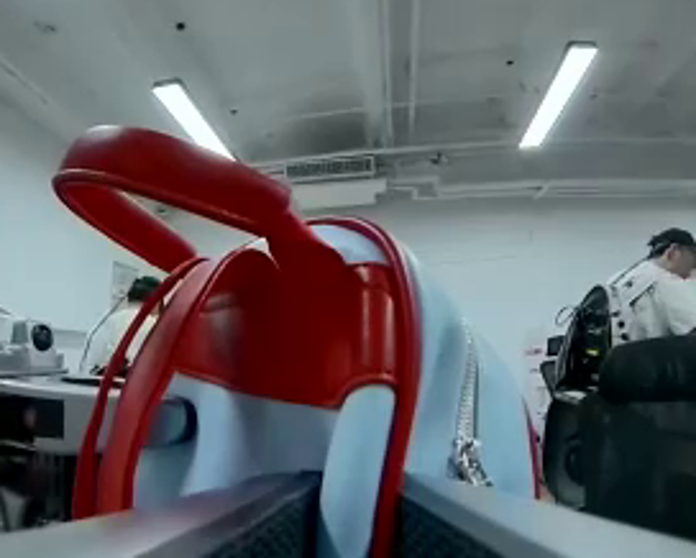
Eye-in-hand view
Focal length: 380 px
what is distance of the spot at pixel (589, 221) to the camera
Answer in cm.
About 343.9 centimetres
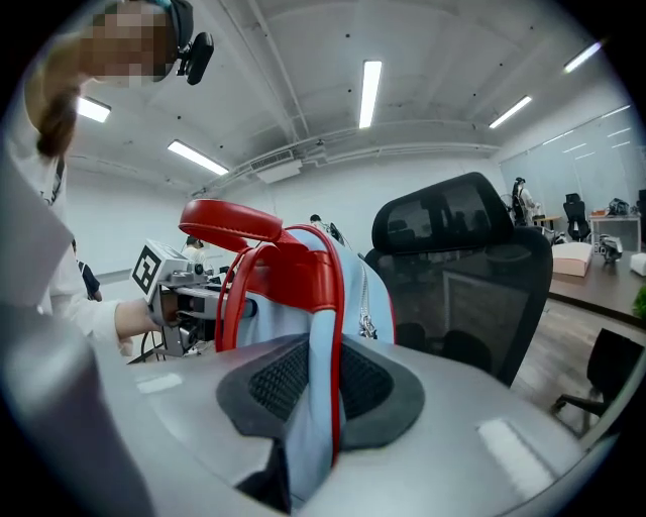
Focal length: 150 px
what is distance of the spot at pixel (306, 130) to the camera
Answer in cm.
About 229.5 centimetres
